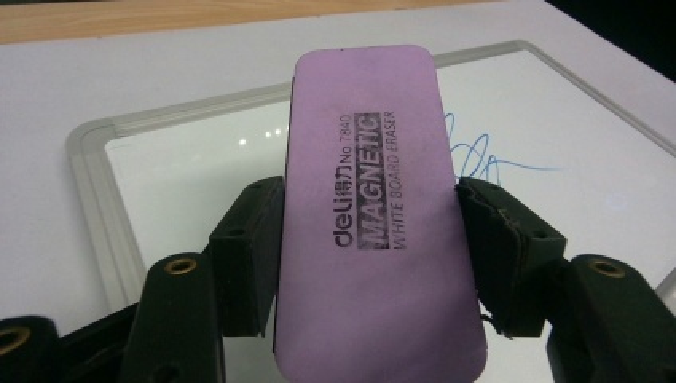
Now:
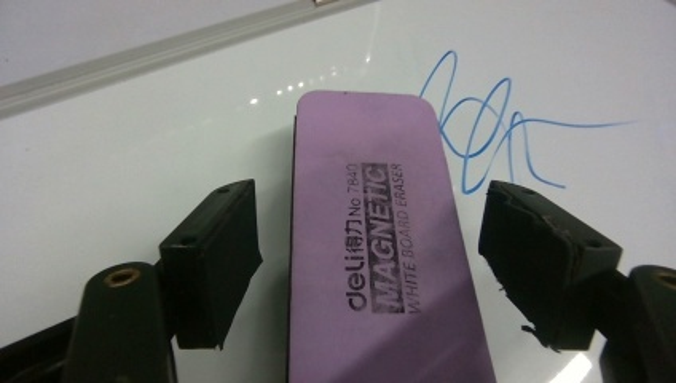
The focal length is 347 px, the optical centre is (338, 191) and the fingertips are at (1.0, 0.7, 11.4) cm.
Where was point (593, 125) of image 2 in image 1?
[540, 168]
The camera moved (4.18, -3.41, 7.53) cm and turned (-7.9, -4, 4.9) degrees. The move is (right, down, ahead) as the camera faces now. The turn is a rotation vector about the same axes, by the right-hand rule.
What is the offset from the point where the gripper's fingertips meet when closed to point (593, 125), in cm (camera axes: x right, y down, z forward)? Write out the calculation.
Same point in image 1: (540, 168)
Lens distortion: small
Corrected for the turn = (540, 168) rotated by (7.9, 4, -4.9) degrees = (574, 97)
Disparity in y = 97 - 125 = -28 px
Pixels from centre = 97 - 191 = -94 px
Depth = (focal length × move down - pixels from centre × move ahead) / disparity = (347 × (-3.41) - (-94) × 7.53) / (-28) = (-1183.27 - (-707.82)) / (-28) = -475.45 / (-28) = 17.0 cm
Right of the camera ≈ 12.7 cm
Down from the camera ≈ -3.3 cm
From the fingertips = (right, down, depth) - fingertips = (12.7, -3.3, 17.0) - (1.0, 0.7, 11.4) = (11.7, -4.0, 5.6) cm
Between the fingers? no
